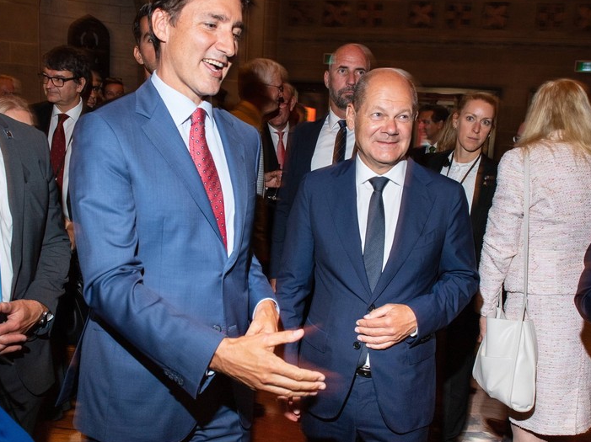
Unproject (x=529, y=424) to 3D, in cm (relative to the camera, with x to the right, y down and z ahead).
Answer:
(104, 90, 251)

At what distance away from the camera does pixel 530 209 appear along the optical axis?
251cm

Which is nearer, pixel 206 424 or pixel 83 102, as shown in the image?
pixel 206 424

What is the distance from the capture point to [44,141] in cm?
232

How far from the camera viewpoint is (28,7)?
794 centimetres

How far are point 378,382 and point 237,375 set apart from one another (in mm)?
720

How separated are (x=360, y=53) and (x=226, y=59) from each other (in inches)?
75.6

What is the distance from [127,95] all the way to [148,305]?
0.63 meters

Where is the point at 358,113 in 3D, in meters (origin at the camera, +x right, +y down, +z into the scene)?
(0.23, -0.40, 2.13)

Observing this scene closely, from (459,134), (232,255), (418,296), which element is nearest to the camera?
(232,255)

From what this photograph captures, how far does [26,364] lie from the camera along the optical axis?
85.5 inches

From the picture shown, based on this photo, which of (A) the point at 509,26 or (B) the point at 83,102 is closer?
(B) the point at 83,102

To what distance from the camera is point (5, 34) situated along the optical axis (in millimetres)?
7714

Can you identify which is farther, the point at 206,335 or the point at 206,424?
the point at 206,424

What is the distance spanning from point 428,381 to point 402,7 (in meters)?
10.6

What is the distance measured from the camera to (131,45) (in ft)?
32.6

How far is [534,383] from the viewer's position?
230 centimetres

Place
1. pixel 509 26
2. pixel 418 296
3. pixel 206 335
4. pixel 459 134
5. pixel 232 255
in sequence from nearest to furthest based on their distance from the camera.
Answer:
pixel 206 335, pixel 232 255, pixel 418 296, pixel 459 134, pixel 509 26

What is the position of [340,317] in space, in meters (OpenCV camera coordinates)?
(0.15, 0.33, 1.96)

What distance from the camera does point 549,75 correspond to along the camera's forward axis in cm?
1077

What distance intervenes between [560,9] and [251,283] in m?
11.1

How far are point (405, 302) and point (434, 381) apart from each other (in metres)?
0.35

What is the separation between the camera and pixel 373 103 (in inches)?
81.5
